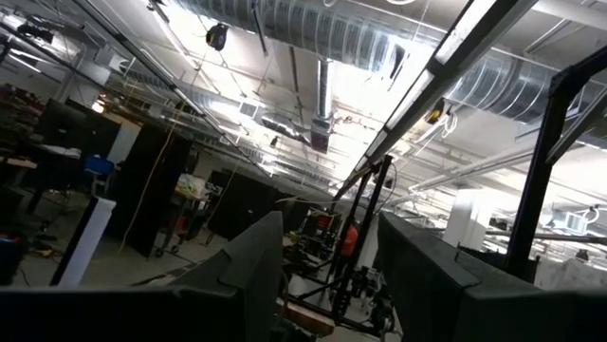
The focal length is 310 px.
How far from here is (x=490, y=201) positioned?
4343mm

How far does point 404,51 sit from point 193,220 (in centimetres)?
394.0

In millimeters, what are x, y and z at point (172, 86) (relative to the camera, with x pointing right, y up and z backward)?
(-1978, 1286, -4542)

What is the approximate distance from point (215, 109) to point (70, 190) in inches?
91.36

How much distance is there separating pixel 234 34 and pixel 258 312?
389.0cm

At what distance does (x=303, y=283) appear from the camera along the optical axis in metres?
2.21

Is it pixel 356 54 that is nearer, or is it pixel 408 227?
pixel 408 227

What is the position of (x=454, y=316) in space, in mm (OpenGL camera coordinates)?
(30, -28, -61)

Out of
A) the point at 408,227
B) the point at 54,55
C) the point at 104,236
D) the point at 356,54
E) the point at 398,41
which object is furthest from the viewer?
the point at 54,55

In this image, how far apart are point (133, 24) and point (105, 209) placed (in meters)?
2.78

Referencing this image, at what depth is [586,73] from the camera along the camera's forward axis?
71.4 centimetres

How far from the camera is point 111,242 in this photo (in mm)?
3843

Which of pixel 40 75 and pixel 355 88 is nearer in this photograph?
pixel 355 88

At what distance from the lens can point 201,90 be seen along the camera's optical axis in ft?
15.99

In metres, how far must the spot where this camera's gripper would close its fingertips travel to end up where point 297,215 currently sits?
4.03

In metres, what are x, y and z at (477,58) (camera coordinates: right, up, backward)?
(0.859, 0.574, -1.521)

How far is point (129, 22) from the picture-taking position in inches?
149.34

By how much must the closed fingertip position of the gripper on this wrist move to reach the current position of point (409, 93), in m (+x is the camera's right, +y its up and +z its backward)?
(0.744, 0.600, -2.117)

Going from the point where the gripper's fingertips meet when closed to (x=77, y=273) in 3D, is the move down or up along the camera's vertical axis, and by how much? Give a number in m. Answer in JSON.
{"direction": "down", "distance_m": 0.678}

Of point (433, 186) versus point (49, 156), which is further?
point (433, 186)

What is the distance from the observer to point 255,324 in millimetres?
66

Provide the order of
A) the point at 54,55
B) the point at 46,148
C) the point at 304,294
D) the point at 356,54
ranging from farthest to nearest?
the point at 54,55, the point at 46,148, the point at 356,54, the point at 304,294

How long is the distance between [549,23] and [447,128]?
159.7cm

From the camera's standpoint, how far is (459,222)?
443.3cm

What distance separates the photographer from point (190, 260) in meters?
4.36

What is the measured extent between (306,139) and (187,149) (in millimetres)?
1867

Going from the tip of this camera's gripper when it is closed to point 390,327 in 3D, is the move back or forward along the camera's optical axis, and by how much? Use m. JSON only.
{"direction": "forward", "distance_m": 1.444}
